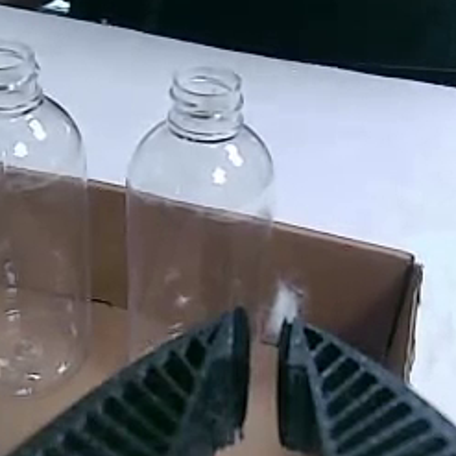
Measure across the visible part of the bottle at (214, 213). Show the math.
True size ≈ 4.2 cm
Opposite edges: (128, 213), (272, 213)
Size in the image = 272 − 128 = 144 px
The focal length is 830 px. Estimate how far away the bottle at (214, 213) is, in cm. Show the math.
Depth = focal length × true size ÷ size in the image = 830 × 4.2 ÷ 144 = 24.2 cm
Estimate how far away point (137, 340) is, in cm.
27.2
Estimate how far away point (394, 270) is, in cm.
27.8
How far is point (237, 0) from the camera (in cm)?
72.5
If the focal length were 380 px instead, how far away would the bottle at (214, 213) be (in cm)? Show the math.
Depth = focal length × true size ÷ size in the image = 380 × 4.2 ÷ 144 = 11.1 cm
